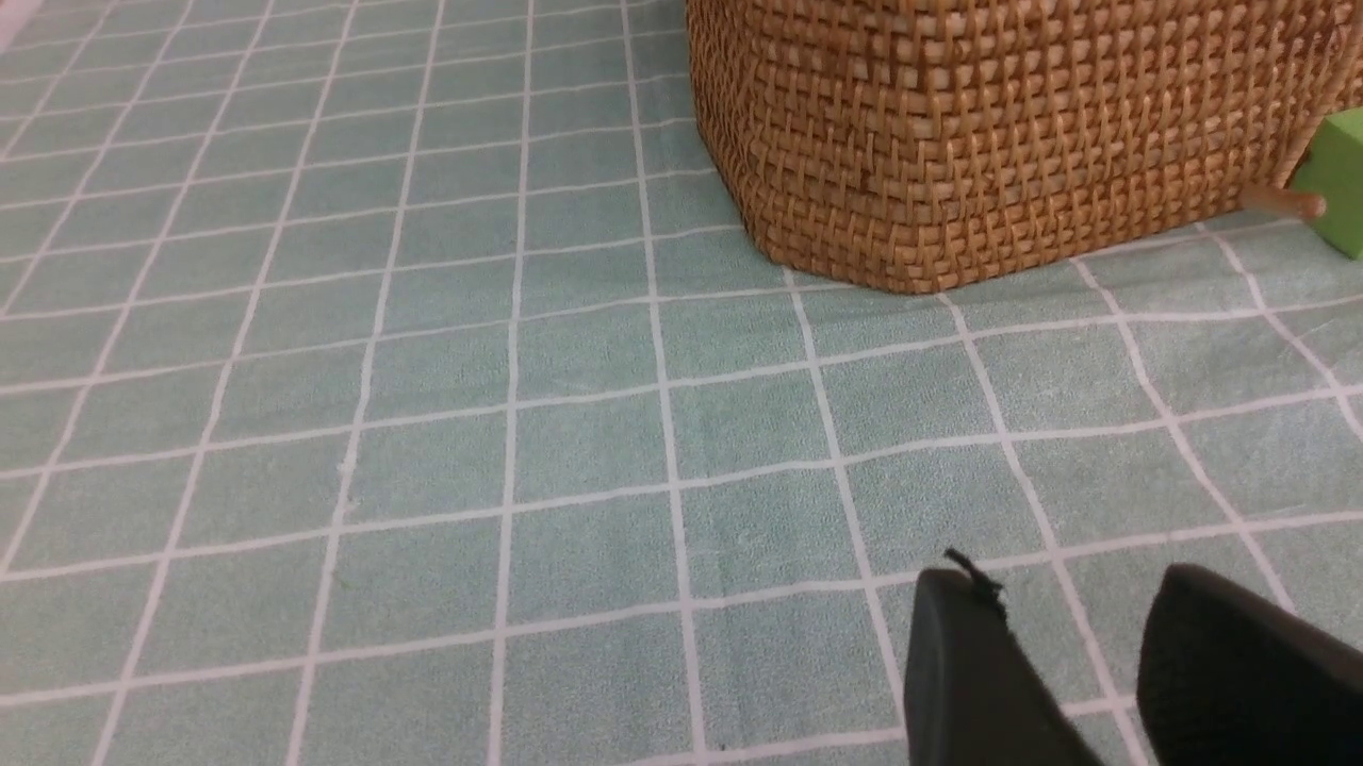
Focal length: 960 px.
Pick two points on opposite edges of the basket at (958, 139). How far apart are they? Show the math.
True span ≈ 20.1 cm
Opposite edges: (707, 146), (1304, 146)
Span in the image = 1304 - 707 = 597 px
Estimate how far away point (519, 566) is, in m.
0.26
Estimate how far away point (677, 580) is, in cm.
25.1
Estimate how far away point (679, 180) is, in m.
0.38
